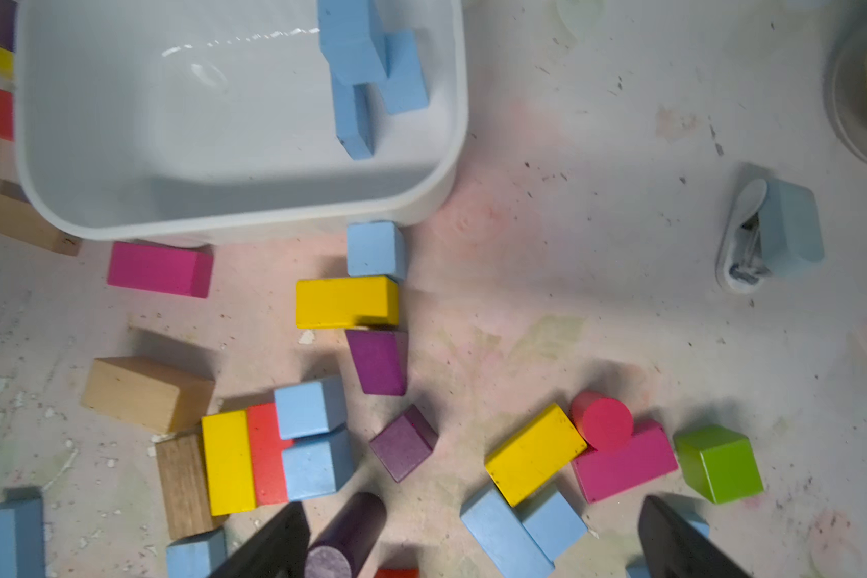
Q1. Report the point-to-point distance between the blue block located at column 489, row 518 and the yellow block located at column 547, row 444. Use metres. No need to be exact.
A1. I get 0.06m.

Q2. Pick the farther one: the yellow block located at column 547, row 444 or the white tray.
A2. The white tray is the more distant one.

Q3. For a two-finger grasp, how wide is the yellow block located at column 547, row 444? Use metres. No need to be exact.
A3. Something like 0.03m.

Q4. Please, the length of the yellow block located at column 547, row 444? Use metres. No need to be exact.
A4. Looks like 0.06m.

